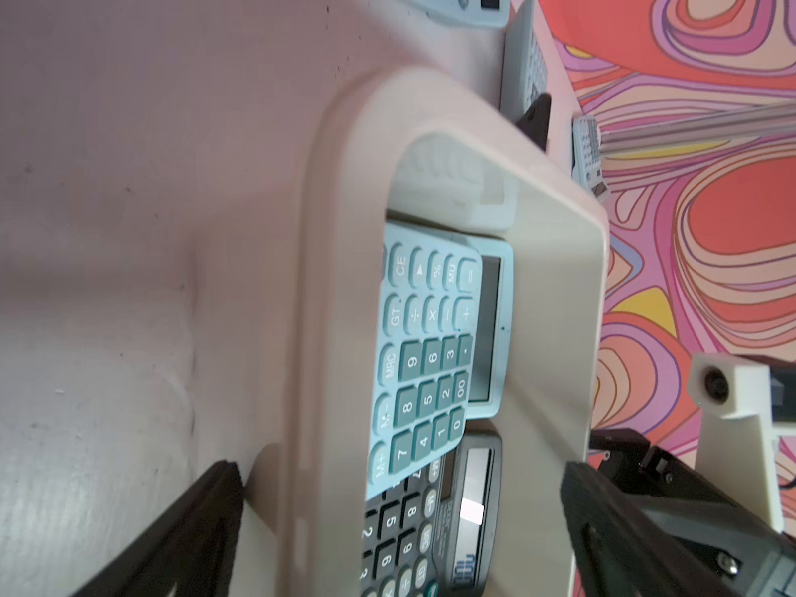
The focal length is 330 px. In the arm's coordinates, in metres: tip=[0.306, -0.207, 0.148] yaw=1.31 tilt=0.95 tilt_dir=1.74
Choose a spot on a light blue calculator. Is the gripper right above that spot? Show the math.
Light blue calculator: at (446, 299)
Spot straight below the gripper: (223, 375)
Gap right in the image ≈ 0.069 m
Gap up in the image ≈ 0.038 m
Image right, in the arm's axes = (cos(yaw), sin(yaw)) = (cos(1.31), sin(1.31)) = (0.258, 0.966)
Image up, in the arm's axes = (-sin(yaw), cos(yaw)) = (-0.966, 0.258)
Move = gap right × image right + gap up × image up = 0.069 × (0.258, 0.966) + 0.038 × (-0.966, 0.258) = (-0.019, 0.076) m
Target = tip + move = (0.306, -0.207) + (-0.019, 0.076) = (0.287, -0.131) m
Length of the move = √((-0.019)² + 0.076²) = 0.078 m
Lined up (within 0.02 m)? 0.078 ≥ 0.02, so no
